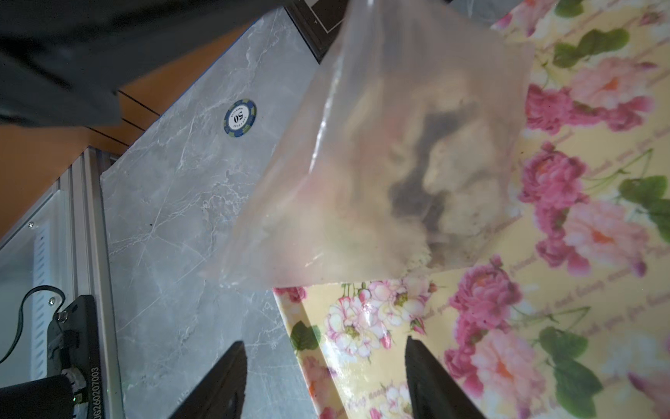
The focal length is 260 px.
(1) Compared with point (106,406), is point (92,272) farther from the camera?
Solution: Yep
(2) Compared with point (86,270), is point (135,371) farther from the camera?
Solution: Nope
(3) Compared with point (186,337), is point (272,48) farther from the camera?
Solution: Yep
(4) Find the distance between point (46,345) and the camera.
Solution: The camera is 27.9 centimeters from point (46,345).
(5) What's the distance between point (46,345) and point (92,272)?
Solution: Looks like 8.2 centimeters.
